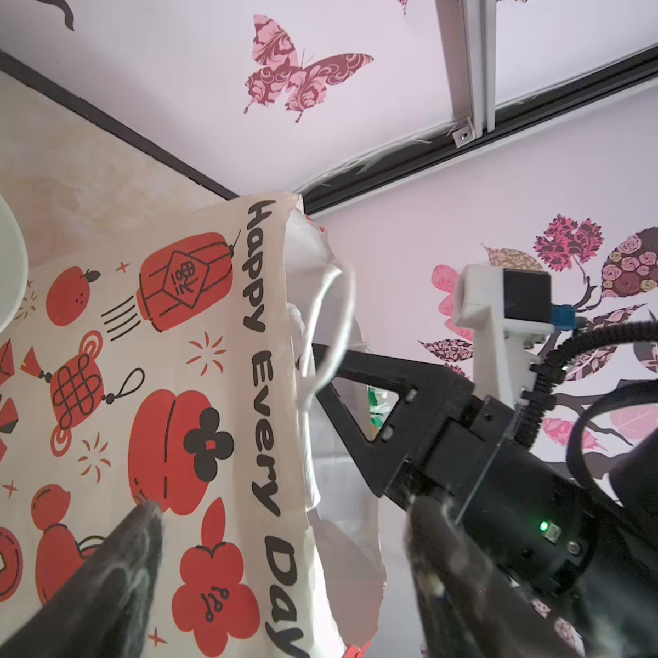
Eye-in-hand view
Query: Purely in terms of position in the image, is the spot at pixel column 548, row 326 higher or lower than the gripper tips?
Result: Higher.
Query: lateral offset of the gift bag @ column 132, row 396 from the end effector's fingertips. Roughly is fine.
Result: Left 0.07m.
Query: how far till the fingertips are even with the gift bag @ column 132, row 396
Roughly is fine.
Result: 0.08m.
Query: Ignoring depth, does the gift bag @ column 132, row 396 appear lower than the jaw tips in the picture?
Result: No.
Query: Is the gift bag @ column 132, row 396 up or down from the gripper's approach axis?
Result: Down.
